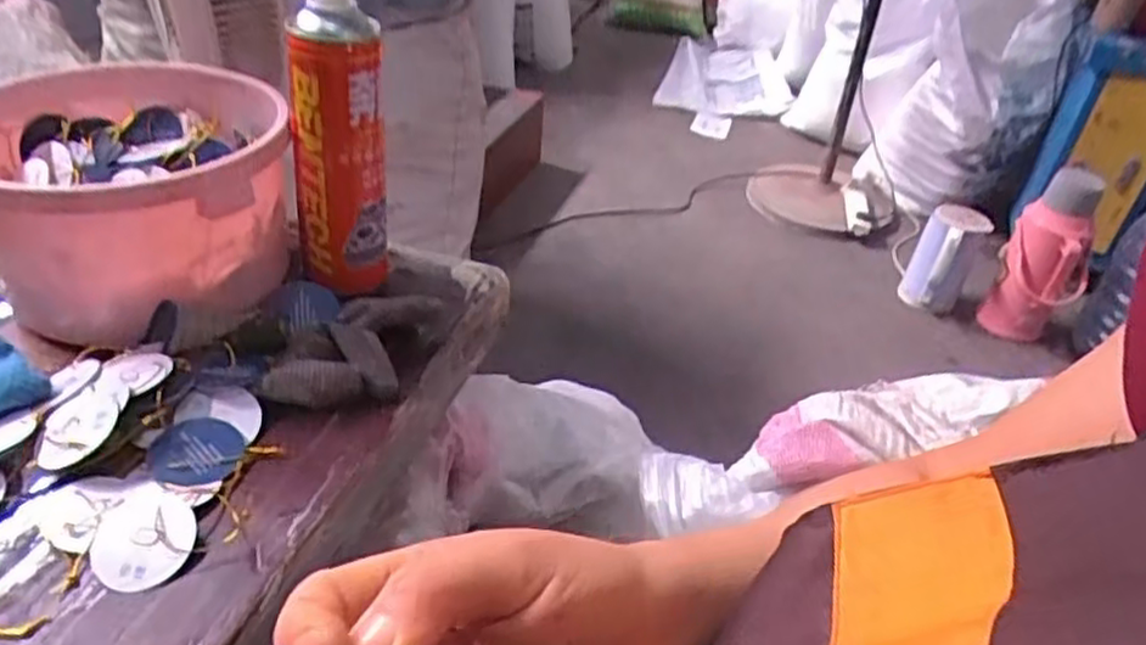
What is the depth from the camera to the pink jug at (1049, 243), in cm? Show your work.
Edges: (1081, 167), (1016, 340)
True span across the line of sight: about 36.3 cm
Apparent span = sqrt((1081 - 1016)^2 + (340 - 167)^2) = 185 px
Focal length: about 810 px
Distance = focal length * true span / apparent span = 810 * 36.3 / 185 = 158.9 cm
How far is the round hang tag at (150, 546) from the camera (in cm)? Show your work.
Edges: (92, 539), (196, 539)
True span across the line of sight: about 5.6 cm
Apparent span = 196 - 92 = 104 px
Distance = focal length * true span / apparent span = 810 * 5.6 / 104 = 43.6 cm
